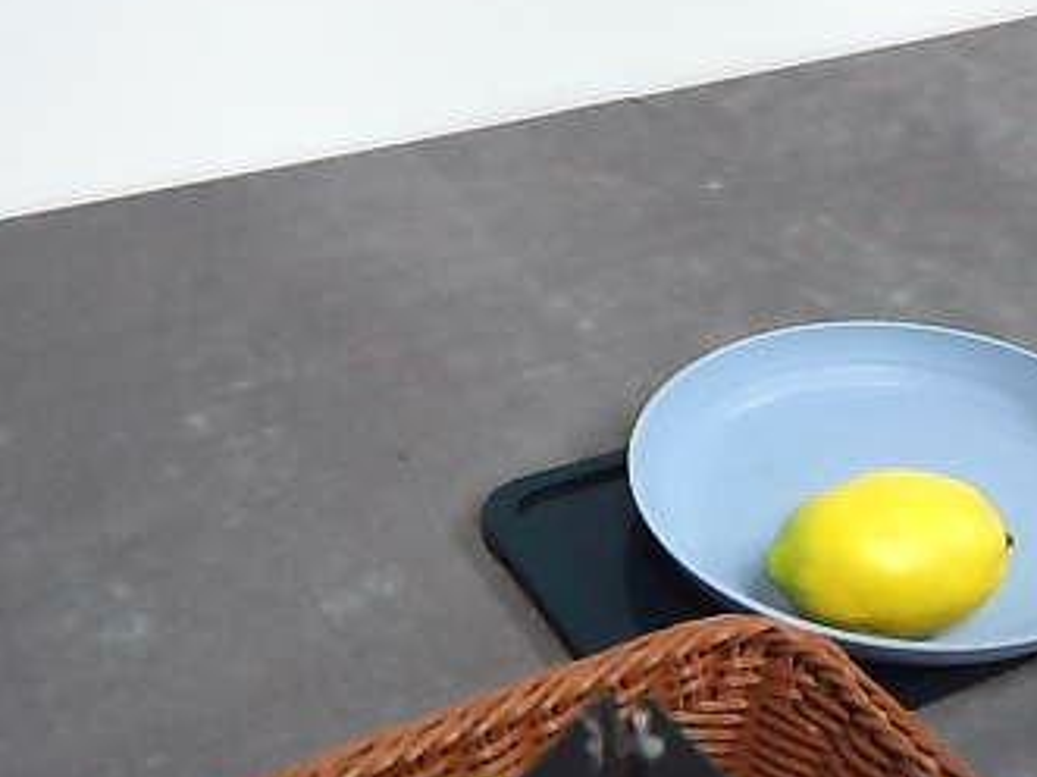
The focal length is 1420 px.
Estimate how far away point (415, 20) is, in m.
0.80
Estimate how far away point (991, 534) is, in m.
0.49
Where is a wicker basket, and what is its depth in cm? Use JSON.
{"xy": [781, 709], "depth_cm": 40.8}
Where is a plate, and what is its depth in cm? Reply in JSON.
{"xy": [781, 411], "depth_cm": 60.8}
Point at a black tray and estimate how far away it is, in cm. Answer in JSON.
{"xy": [559, 527], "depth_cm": 54.6}
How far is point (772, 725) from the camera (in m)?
0.41
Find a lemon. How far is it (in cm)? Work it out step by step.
Pixel: (900, 549)
Endpoints: (778, 534), (1005, 567)
Span in pixels = √((1005 − 778)² + (567 − 534)²) = 229 px
Actual span ≈ 7.7 cm
Depth = focal length × actual span / span in pixels = 1420 × 7.7 / 229 = 47.7 cm
